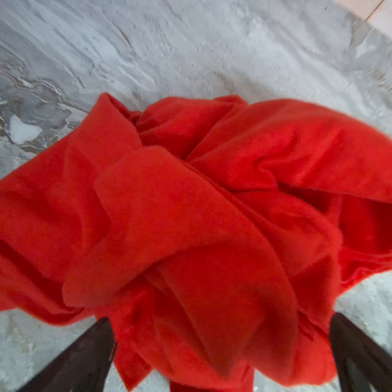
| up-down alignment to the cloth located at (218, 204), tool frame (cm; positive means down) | -5 |
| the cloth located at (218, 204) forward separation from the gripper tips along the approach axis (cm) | 2 |
